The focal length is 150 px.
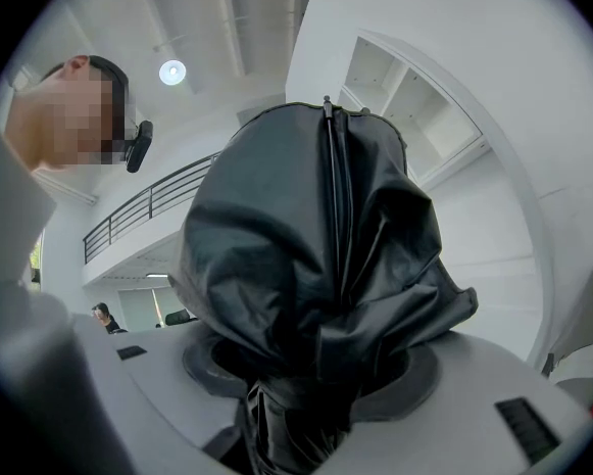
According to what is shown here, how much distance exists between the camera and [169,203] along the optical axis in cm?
254.5

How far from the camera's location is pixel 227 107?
9.762 feet

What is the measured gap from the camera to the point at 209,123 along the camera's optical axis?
3.127m

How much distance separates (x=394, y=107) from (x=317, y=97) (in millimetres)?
1246

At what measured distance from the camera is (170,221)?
2173 mm

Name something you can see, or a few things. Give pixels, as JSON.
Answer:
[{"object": "umbrella", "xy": [323, 266]}]

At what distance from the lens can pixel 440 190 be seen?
21.90 inches

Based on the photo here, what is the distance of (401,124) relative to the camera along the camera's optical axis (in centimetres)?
49.0

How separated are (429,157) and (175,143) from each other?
4.769 m

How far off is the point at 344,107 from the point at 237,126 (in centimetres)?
362.0

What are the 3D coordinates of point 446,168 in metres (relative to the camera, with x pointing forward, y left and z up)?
(0.323, -0.456, 0.210)

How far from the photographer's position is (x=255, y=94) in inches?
114.77

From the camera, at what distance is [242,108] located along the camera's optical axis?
3.139 metres

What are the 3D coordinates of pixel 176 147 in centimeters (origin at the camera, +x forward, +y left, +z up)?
(292.2, 297.4, 214.2)
